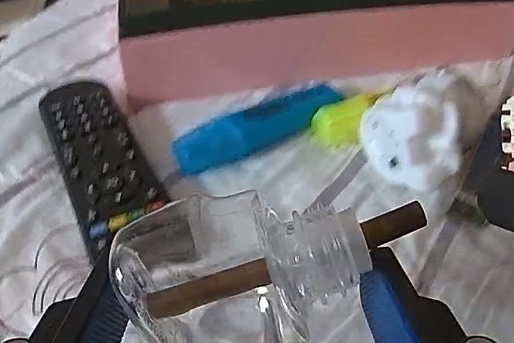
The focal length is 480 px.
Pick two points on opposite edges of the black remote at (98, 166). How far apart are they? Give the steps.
True span ≈ 3.9 cm
Edges: (64, 178), (141, 152)
Span in pixels = √((141 − 64)² + (178 − 152)²) = 81 px
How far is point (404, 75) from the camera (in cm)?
29.8
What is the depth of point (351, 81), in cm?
29.2
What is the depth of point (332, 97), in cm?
26.1
